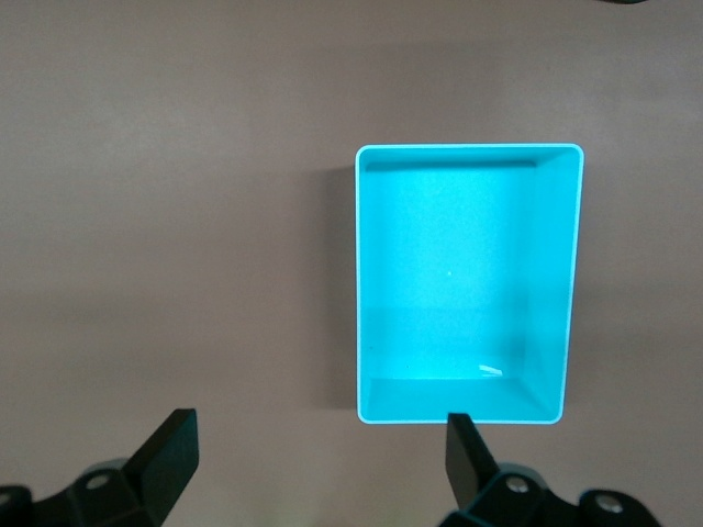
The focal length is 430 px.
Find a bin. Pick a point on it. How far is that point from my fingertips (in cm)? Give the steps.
Where the fingertips would meet: at (326, 419), depth ~ 16.4 cm
Bin: at (554, 164), depth ~ 48.6 cm
Ahead = object depth - fingertip depth = 48.6 - 16.4 = 32.2 cm
Right of the fingertips ~ 24.0 cm
Down from the fingertips ~ -17.6 cm
Total distance = sqrt(ahead**2 + right**2 + down**2) = sqrt(32.2**2 + 24.0**2 + (-17.6)**2) = 43.8 cm
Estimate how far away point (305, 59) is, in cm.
52.6
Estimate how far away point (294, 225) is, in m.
0.560
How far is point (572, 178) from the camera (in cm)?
44.9
